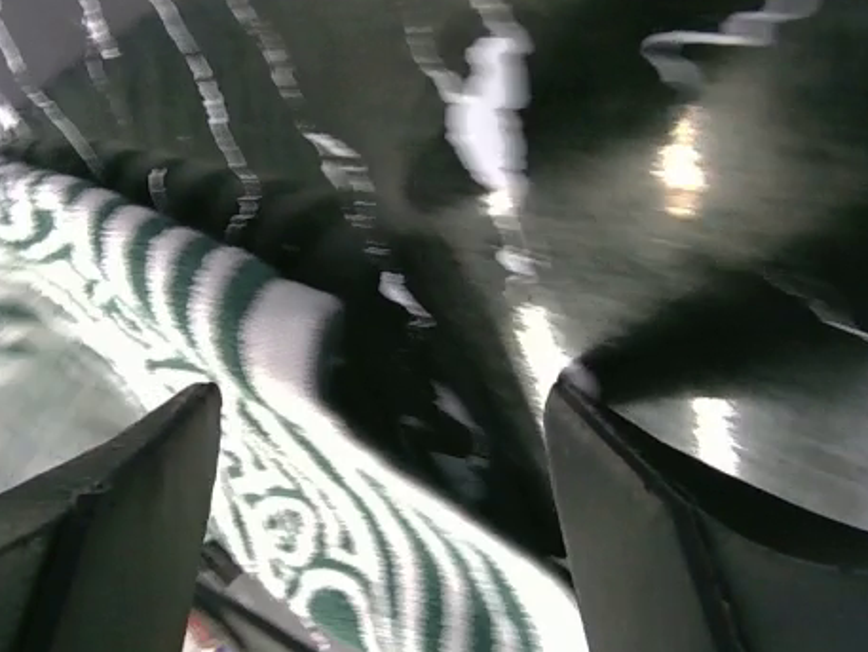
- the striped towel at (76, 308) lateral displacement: Left 10 cm.
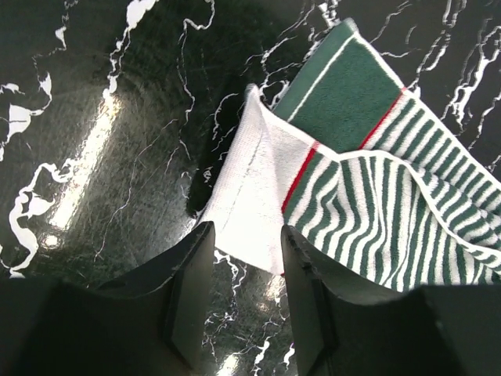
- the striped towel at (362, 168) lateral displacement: Right 10 cm.
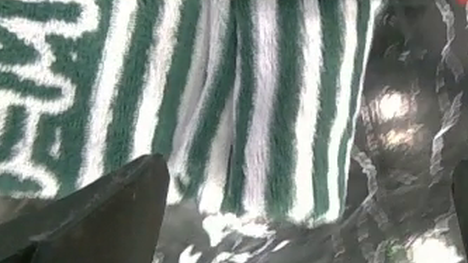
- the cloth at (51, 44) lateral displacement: Left 9 cm.
